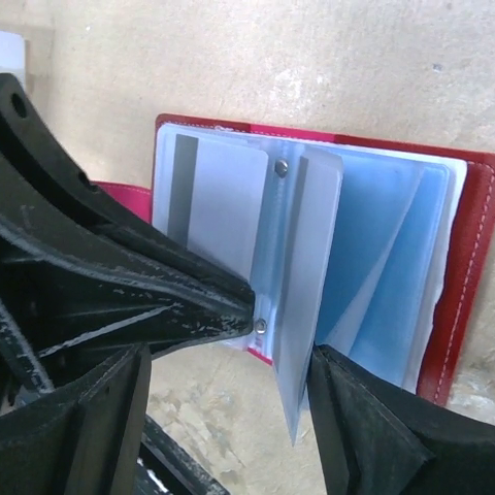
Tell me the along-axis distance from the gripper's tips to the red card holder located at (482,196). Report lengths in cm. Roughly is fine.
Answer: Around 3 centimetres.
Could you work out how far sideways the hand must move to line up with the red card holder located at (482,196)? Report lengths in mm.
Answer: 78 millimetres right.
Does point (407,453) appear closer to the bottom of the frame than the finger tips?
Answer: Yes.
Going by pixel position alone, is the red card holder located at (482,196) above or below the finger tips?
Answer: Above.
